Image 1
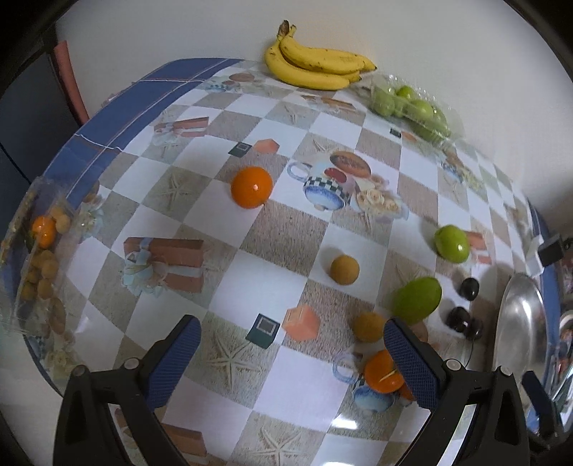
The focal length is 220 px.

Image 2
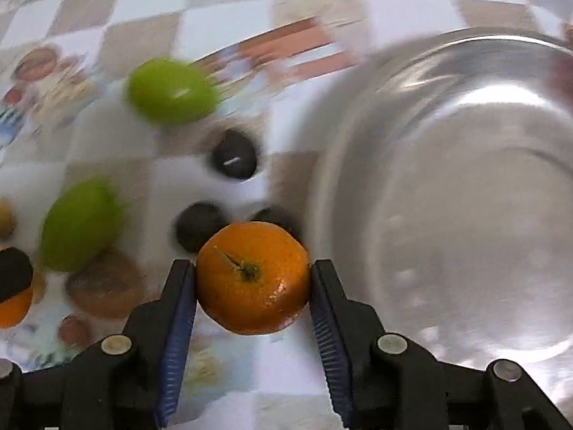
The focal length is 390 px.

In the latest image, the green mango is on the left.
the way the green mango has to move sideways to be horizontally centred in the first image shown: left.
